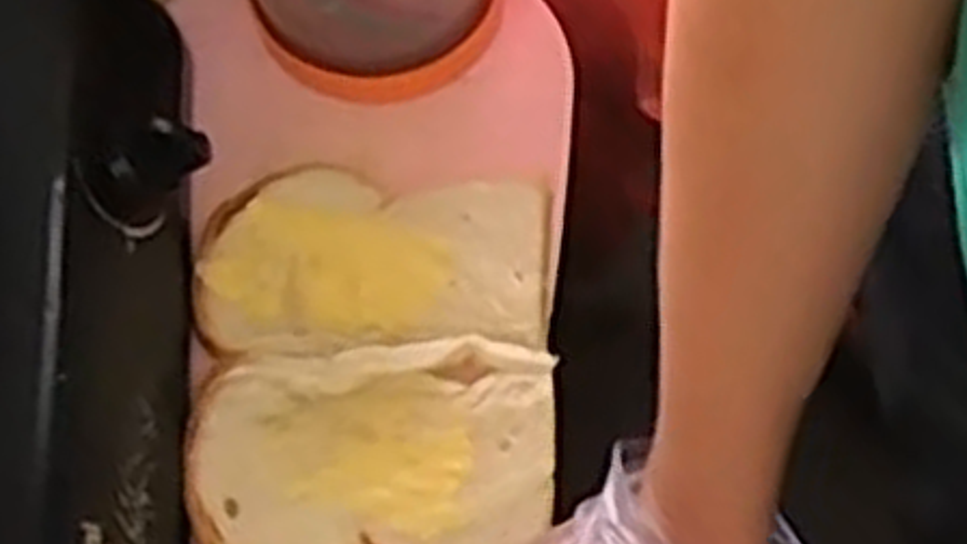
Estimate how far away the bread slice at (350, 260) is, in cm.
67.5
